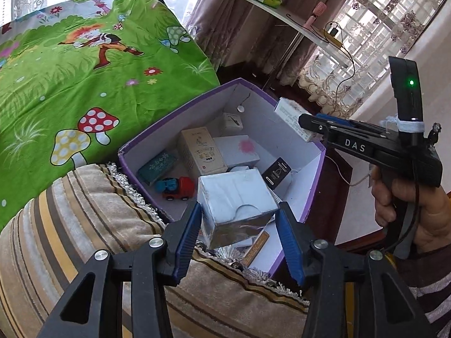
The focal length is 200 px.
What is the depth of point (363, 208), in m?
0.946
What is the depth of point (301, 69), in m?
1.560
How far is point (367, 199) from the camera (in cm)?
97.3
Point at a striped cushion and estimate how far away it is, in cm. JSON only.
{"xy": [84, 213], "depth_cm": 11.5}
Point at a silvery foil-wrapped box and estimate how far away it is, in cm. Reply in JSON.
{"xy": [237, 203], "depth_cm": 10.7}
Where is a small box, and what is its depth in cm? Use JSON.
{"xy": [201, 156], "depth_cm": 32.7}
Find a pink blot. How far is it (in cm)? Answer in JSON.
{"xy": [246, 146], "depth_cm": 40.8}
